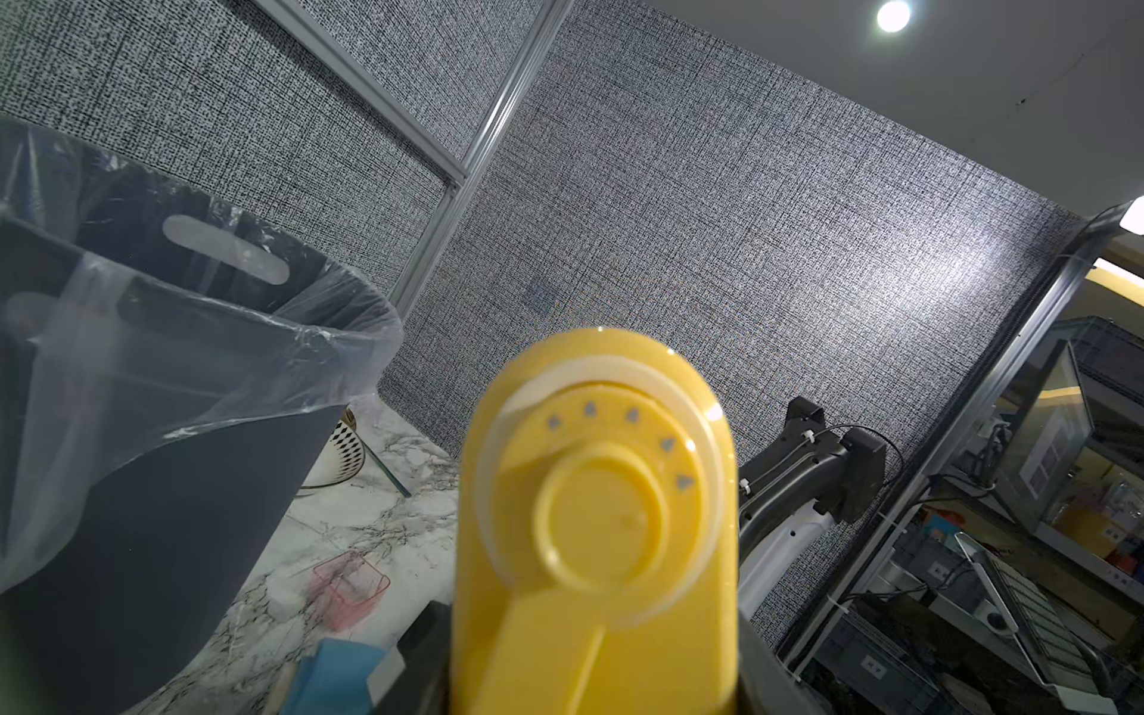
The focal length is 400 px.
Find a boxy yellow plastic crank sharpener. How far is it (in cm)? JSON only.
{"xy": [597, 534], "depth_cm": 6.0}
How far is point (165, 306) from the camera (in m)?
0.166
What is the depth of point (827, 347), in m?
0.702
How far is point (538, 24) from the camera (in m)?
0.804
